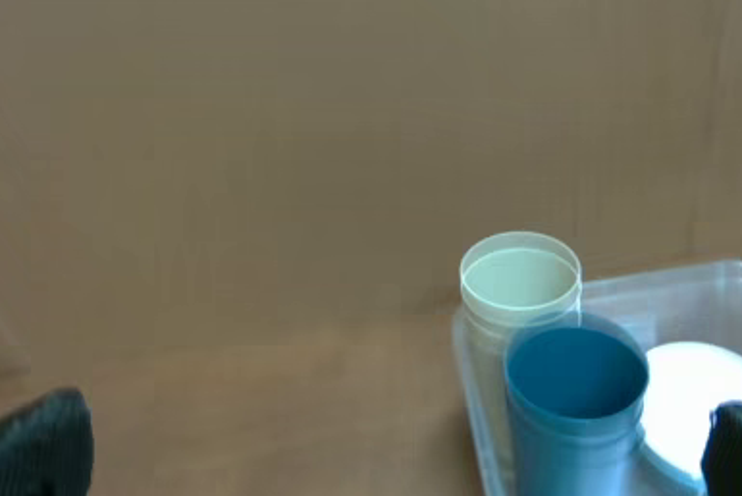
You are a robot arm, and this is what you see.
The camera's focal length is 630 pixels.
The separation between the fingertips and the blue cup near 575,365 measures 14.9 inches.
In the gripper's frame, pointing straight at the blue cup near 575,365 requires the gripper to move down.
